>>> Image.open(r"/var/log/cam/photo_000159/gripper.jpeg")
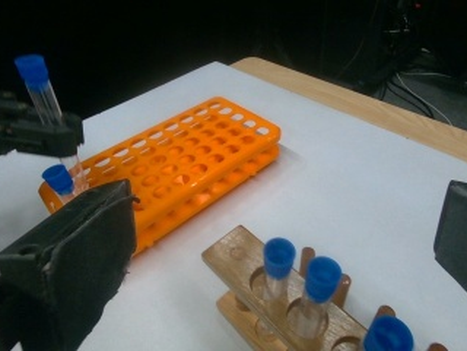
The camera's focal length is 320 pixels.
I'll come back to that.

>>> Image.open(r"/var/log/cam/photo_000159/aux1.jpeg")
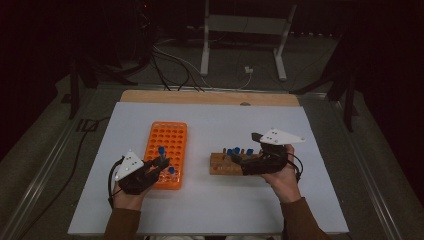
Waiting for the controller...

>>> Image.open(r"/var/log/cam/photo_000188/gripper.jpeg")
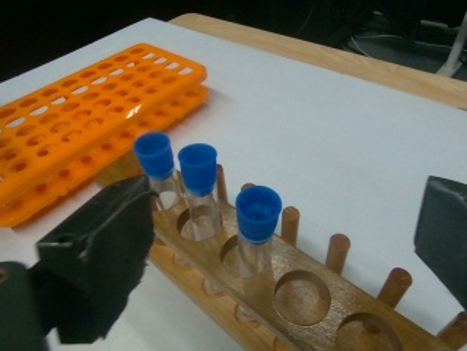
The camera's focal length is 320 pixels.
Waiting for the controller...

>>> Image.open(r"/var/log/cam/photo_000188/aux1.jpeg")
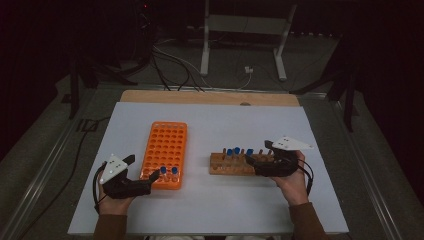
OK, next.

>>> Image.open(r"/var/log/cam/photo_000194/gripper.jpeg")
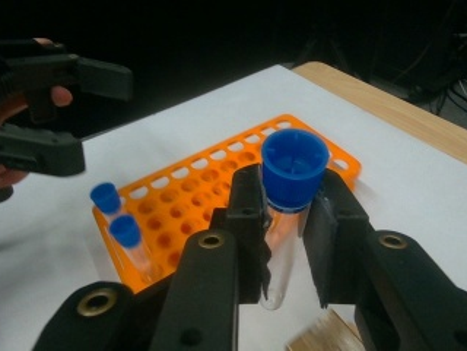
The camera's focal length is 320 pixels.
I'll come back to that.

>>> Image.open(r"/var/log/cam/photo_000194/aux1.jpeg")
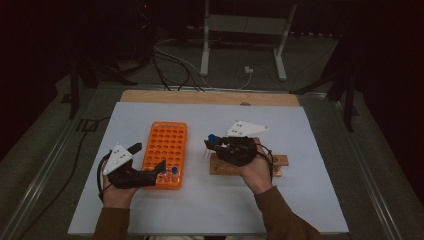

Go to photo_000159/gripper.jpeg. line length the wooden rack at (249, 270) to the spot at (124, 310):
0.144 m
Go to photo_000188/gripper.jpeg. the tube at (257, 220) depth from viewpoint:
0.110 m
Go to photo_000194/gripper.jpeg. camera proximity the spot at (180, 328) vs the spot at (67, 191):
the spot at (180, 328)
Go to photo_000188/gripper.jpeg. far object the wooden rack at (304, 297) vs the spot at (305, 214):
the spot at (305, 214)
